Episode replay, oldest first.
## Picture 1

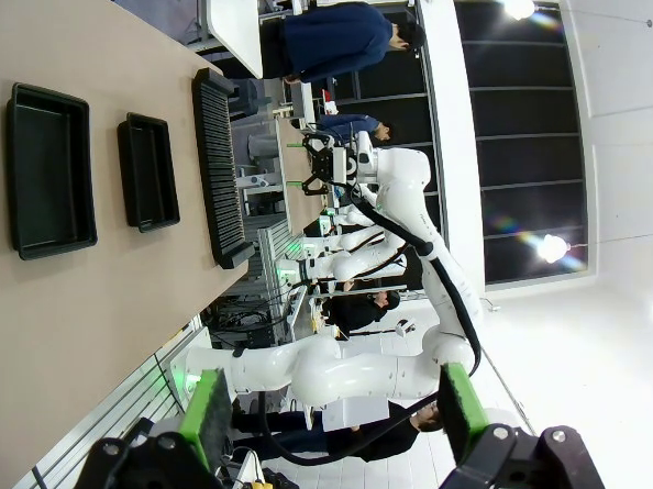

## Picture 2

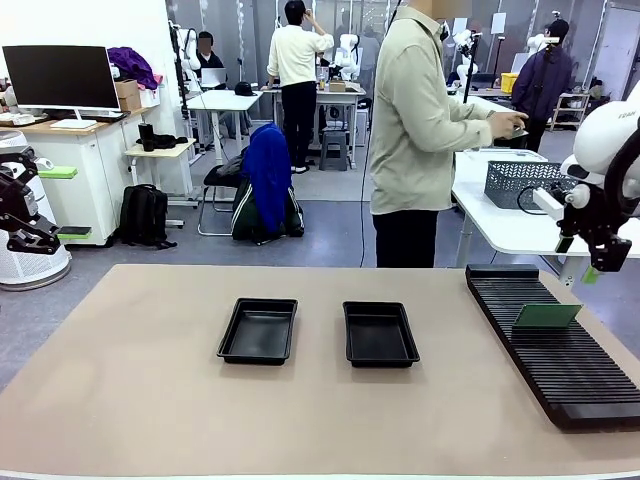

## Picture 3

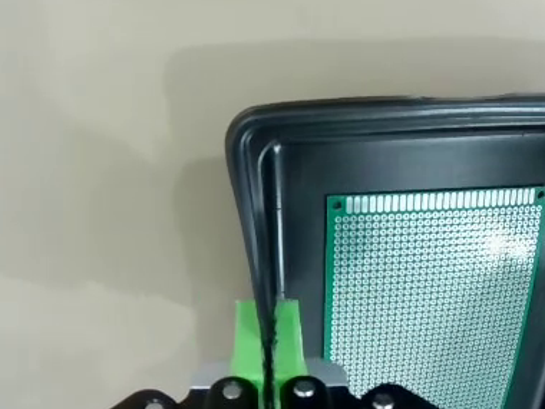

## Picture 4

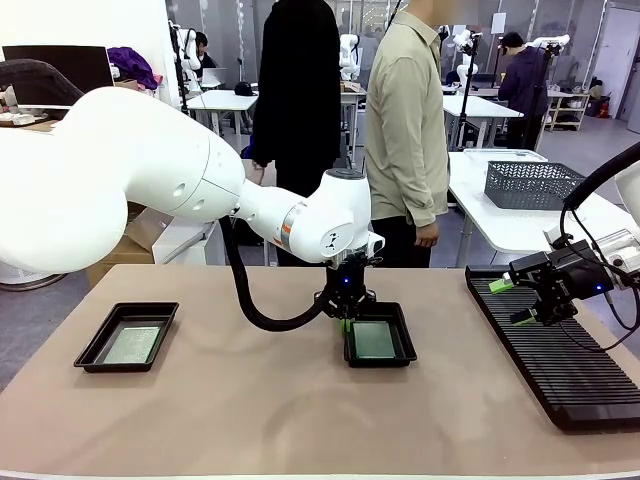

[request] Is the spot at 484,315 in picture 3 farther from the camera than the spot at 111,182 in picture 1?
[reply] No.
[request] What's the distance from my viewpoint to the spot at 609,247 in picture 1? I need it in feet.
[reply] 14
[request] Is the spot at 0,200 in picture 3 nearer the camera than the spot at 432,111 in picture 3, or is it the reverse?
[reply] spot at 432,111 in picture 3
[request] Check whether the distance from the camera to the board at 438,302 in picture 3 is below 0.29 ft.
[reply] No.
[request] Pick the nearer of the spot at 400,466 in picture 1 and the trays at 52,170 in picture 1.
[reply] trays at 52,170 in picture 1
